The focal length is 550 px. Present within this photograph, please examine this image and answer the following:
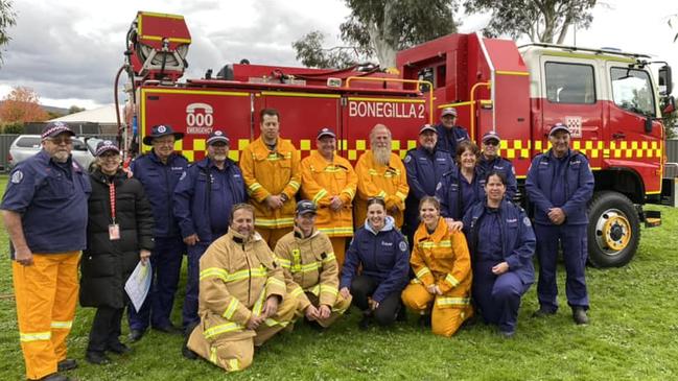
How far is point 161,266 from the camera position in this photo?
15.8 feet

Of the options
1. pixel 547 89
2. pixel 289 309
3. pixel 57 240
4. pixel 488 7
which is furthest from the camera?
pixel 488 7

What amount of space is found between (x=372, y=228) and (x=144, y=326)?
2161 millimetres

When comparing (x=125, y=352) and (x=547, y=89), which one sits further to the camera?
(x=547, y=89)

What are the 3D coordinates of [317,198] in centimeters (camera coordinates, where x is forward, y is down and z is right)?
(511, 8, -20)

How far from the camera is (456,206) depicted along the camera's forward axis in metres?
5.21

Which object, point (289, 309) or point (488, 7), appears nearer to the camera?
point (289, 309)

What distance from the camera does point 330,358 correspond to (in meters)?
4.18

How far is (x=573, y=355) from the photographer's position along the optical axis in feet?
13.6

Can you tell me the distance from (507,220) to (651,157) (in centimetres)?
378

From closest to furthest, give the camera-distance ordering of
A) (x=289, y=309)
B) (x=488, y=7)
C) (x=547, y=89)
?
(x=289, y=309), (x=547, y=89), (x=488, y=7)

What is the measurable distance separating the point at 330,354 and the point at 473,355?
1099 millimetres

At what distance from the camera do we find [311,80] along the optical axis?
21.5 feet

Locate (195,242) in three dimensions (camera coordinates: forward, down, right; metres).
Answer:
(4.59, 0.44, -1.20)

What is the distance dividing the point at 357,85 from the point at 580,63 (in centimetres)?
285

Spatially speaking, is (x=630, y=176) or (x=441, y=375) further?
(x=630, y=176)

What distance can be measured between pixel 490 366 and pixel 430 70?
4553 millimetres

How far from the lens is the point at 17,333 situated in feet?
15.8

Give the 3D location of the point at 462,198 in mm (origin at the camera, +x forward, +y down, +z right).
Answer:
(5195, 79, 1166)

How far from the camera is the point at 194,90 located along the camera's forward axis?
5203mm

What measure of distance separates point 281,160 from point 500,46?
3360mm

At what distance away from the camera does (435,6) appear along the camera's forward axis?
22547 millimetres

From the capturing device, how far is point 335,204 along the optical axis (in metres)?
5.09
